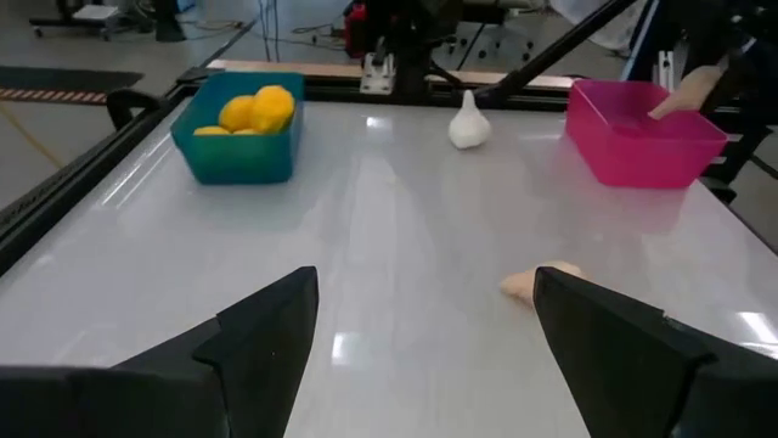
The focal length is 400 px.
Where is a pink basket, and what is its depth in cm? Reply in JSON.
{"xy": [644, 152], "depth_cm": 44.4}
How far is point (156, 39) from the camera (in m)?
3.417
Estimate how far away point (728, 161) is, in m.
0.674
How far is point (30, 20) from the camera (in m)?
3.660
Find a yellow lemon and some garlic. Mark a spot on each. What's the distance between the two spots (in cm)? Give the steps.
Yellow lemon: pixel (274, 99), depth ≈ 44.4 cm
Garlic: pixel (468, 128), depth ≈ 51.8 cm
Offset across the image ≈ 23.4 cm
Depth offset = 51.8 - 44.4 = 7.4 cm
Straight-line distance = √(offset across the image² + depth offset²) = √(23.4² + 7.4²) = 24.5 cm
